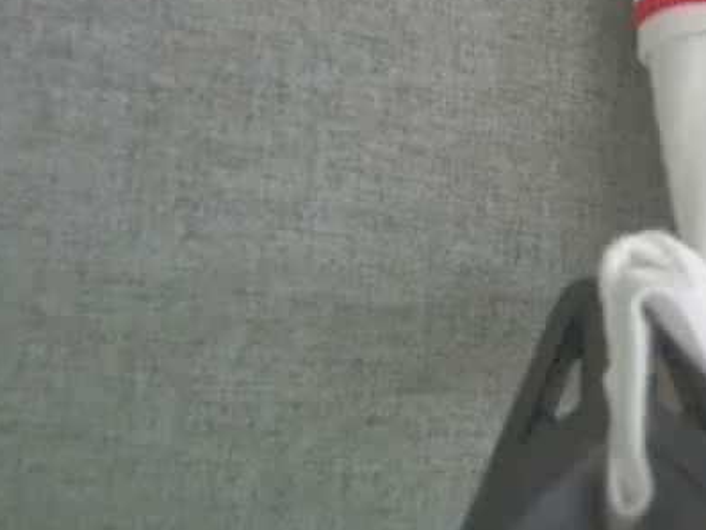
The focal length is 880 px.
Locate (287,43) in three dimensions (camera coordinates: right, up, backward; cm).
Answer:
(-0.9, 3.2, -13.1)

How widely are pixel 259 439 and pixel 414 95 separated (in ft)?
0.182

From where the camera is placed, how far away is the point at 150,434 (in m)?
0.127

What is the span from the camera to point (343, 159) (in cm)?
13.3

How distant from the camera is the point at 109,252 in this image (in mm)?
125

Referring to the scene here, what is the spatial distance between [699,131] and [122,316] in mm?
84

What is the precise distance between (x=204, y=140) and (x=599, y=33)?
0.223 feet

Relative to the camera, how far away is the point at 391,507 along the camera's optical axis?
13.5 cm

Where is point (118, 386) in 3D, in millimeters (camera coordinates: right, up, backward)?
(-29, -16, -126)

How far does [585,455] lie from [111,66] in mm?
85

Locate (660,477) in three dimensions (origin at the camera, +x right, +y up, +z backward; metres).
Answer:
(0.025, -0.018, -0.070)

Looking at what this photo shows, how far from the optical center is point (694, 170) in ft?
0.388

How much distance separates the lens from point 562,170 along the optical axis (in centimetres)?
14.3

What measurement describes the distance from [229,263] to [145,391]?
2.0cm

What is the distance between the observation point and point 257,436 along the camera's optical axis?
130 mm

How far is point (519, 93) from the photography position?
141 mm

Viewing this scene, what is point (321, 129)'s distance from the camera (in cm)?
13.2
